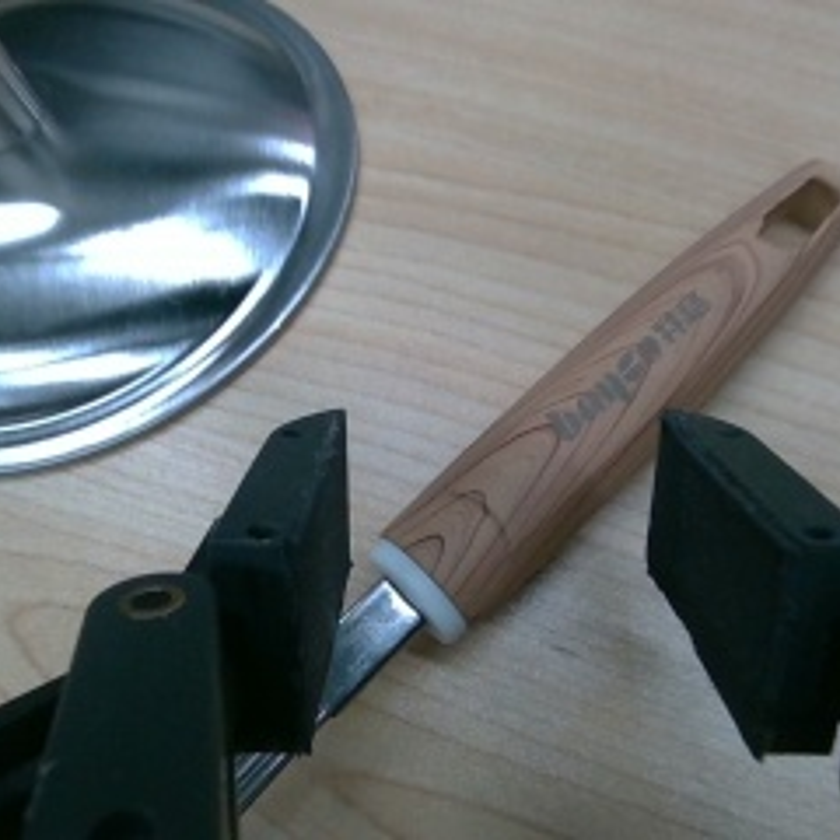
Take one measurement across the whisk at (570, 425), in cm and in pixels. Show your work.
Physical span ≈ 2.3 cm
Opposite edges: (534, 387), (626, 482)
Span in the image = sqrt((626 - 534)^2 + (482 - 387)^2) = 132 px
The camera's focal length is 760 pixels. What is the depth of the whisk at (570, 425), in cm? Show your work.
Depth = focal length * physical span / span in the image = 760 * 2.3 / 132 = 13.2 cm
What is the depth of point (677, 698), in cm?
12.5
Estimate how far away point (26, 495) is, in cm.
14.8
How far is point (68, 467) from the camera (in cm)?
15.0
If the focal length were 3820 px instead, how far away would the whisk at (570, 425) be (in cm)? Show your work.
Depth = focal length * physical span / span in the image = 3820 * 2.3 / 132 = 66.6 cm
